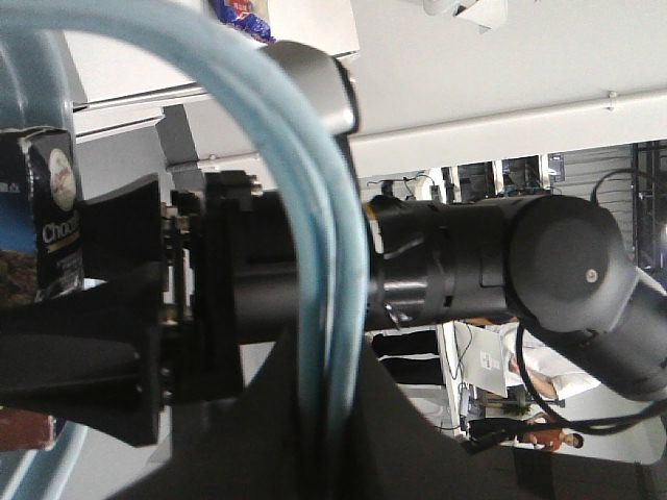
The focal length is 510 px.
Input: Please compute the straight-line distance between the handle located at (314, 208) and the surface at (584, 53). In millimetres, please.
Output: 1282 millimetres
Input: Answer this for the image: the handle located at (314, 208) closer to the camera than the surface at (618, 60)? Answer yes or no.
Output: yes
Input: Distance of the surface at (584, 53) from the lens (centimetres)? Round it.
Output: 116 centimetres
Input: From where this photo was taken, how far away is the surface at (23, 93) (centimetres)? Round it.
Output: 21 centimetres
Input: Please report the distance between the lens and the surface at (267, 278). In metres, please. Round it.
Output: 0.20 metres
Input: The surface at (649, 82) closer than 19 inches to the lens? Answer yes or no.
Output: no
